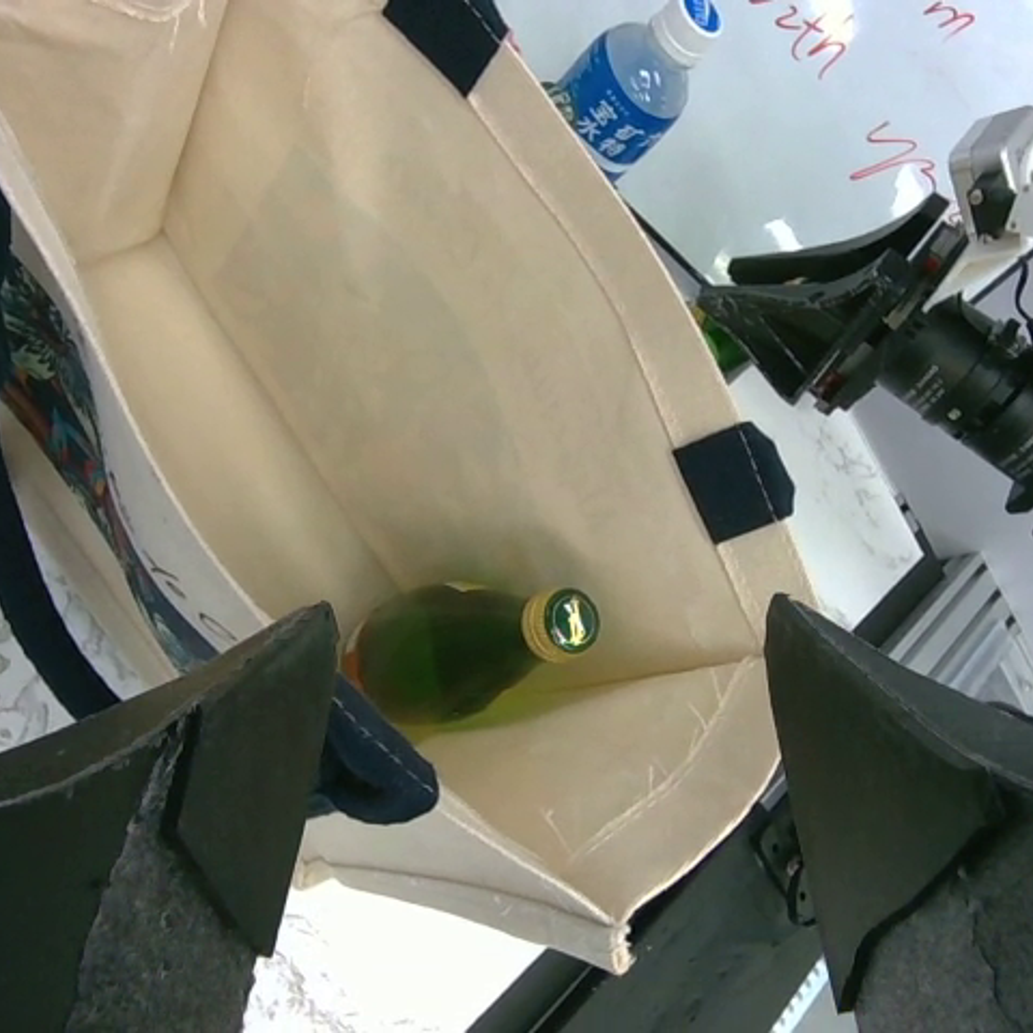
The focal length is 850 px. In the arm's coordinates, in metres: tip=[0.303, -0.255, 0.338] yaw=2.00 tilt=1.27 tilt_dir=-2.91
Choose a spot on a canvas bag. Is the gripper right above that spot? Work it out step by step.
Canvas bag: at (388, 354)
Where the gripper would land: (212, 744)
Error right in the image ~ 0.037 m
Error up in the image ~ 0.169 m
Image right, in the arm's axes = (cos(yaw), sin(yaw)) = (cos(2.00), sin(2.00)) = (-0.416, 0.909)
Image up, in the arm's axes = (-sin(yaw), cos(yaw)) = (-0.909, -0.416)
Move = error right * image right + error up * image up = 0.037 * (-0.416, 0.909) + 0.169 * (-0.909, -0.416) = (-0.169, -0.037) m
Target = tip + move = (0.303, -0.255) + (-0.169, -0.037) = (0.134, -0.292) m
Length of the move = sqrt((-0.169)**2 + (-0.037)**2) = 0.173 m
Lined up (within 0.02 m)? 0.173 >= 0.02, so no
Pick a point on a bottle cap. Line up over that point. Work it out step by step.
Bottle cap: at (560, 623)
Where the gripper would land: (212, 744)
Error right in the image ~ 0.088 m
Error up in the image ~ 0.036 m
Image right, in the arm's axes = (cos(yaw), sin(yaw)) = (cos(2.00), sin(2.00)) = (-0.416, 0.909)
Image up, in the arm's axes = (-sin(yaw), cos(yaw)) = (-0.909, -0.416)
Move = error right * image right + error up * image up = 0.088 * (-0.416, 0.909) + 0.036 * (-0.909, -0.416) = (-0.069, 0.065) m
Target = tip + move = (0.303, -0.255) + (-0.069, 0.065) = (0.234, -0.190) m
Length of the move = sqrt((-0.069)**2 + 0.065**2) = 0.095 m
Lined up already (within 0.02 m)? 0.095 >= 0.02, so no
